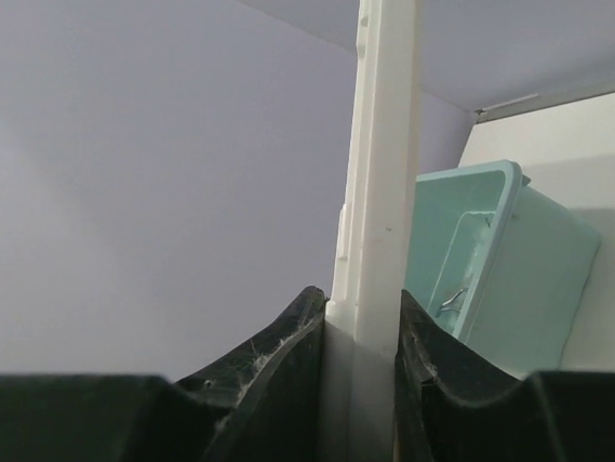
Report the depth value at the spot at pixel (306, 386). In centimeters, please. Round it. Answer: 9 cm
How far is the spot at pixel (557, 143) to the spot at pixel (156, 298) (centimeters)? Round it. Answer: 69 cm
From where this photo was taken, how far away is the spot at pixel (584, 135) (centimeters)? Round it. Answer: 55 cm
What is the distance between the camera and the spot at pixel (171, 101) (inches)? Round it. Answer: 33 in
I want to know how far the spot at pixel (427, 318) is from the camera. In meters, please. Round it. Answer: 0.11 m
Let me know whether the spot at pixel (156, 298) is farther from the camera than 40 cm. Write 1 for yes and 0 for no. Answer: 1
